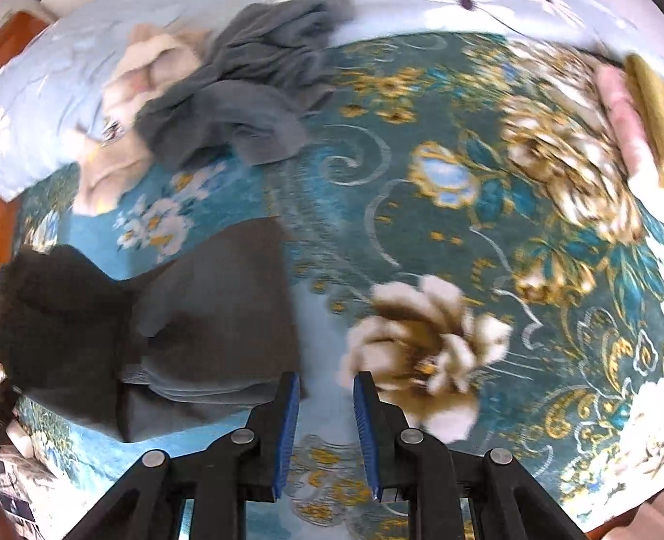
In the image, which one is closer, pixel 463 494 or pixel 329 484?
pixel 463 494

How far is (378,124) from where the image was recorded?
326 millimetres

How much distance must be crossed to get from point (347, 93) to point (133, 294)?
368 mm

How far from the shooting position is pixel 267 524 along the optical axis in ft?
0.792

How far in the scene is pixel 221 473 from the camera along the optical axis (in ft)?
0.185

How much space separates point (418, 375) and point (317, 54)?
39.5cm

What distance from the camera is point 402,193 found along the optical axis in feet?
0.998

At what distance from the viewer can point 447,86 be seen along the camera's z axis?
0.323 m

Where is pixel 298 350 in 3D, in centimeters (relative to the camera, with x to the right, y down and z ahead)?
(-3.2, 7.6, 27.5)

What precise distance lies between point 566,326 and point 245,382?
0.331m

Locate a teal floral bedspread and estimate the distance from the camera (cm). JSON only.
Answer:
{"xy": [486, 233], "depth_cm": 27.9}

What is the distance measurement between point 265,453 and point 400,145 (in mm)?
329

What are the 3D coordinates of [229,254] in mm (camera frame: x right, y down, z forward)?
(-103, -17, 289)

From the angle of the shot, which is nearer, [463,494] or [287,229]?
[463,494]

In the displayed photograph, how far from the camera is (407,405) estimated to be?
10.09 inches

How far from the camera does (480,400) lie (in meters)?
0.243

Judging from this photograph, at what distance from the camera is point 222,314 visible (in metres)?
0.276

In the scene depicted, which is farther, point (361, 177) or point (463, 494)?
point (361, 177)

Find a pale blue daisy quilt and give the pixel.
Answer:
(28, 121)
